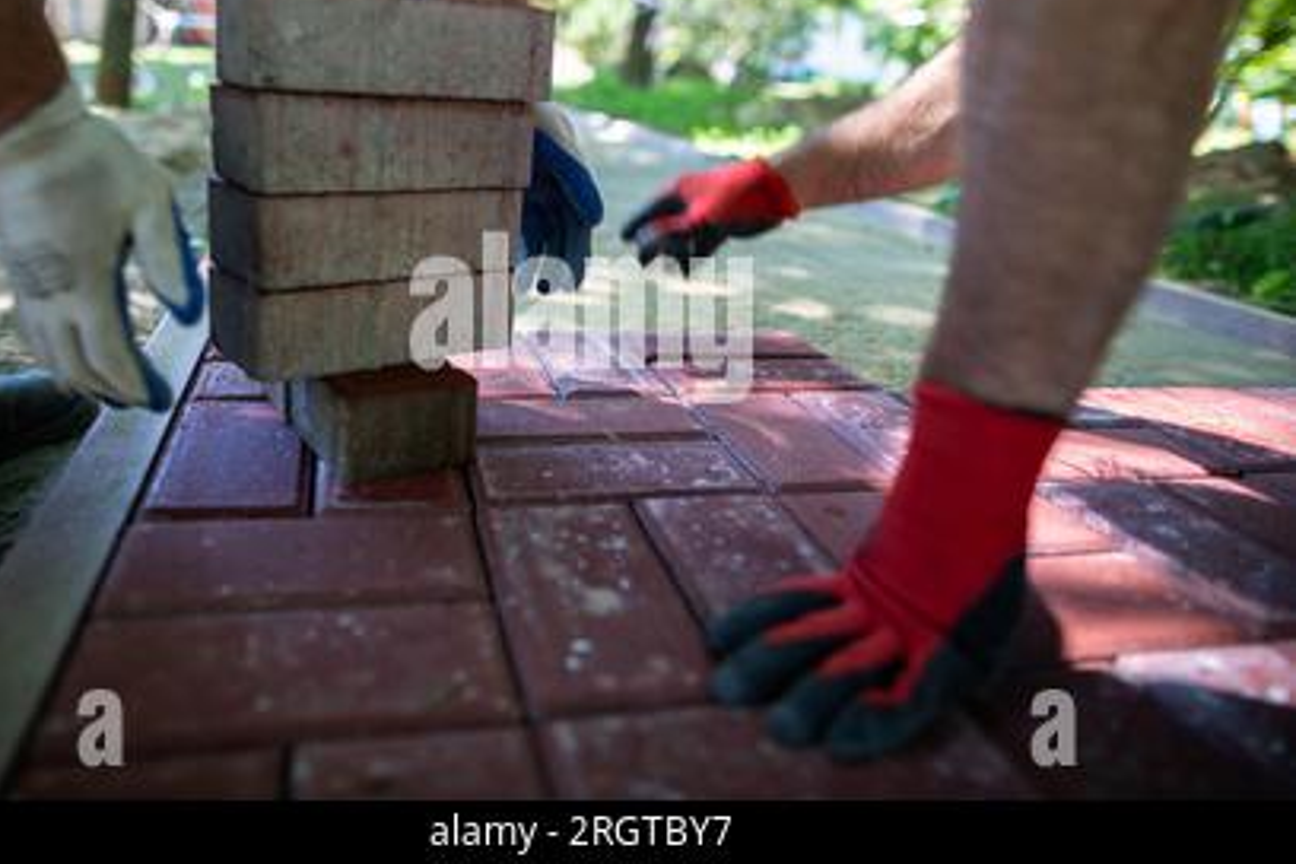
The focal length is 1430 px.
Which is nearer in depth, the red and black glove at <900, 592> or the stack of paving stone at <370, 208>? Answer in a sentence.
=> The closer one is the red and black glove.
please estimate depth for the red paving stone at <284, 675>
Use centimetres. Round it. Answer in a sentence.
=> I'd estimate 65 cm.
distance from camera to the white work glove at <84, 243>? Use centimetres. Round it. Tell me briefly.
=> Roughly 70 cm.
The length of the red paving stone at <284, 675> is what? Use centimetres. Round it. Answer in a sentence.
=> It comes to about 20 cm.
